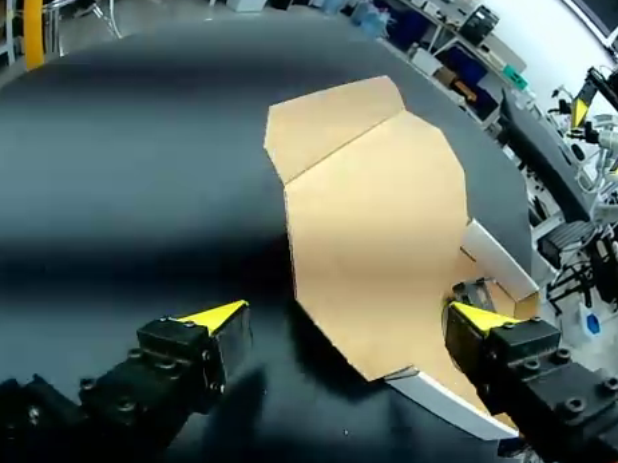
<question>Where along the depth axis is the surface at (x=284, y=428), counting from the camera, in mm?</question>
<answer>148 mm</answer>
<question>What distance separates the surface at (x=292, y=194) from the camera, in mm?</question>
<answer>135 mm</answer>
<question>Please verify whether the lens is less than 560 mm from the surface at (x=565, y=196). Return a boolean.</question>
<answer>false</answer>
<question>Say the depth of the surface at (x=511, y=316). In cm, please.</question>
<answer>27.2 cm</answer>
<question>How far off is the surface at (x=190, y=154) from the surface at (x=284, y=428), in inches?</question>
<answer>8.8 in</answer>
